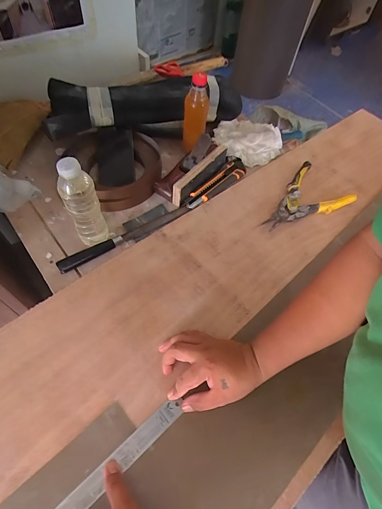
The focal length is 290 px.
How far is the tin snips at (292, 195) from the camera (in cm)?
64.2
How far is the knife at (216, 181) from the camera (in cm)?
66.2
